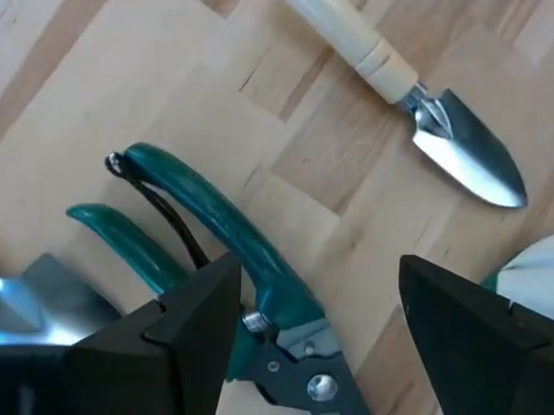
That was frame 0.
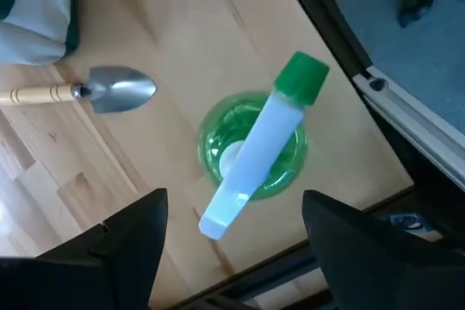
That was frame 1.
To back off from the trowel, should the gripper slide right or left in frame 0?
Left.
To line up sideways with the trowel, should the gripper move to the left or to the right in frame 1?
Left.
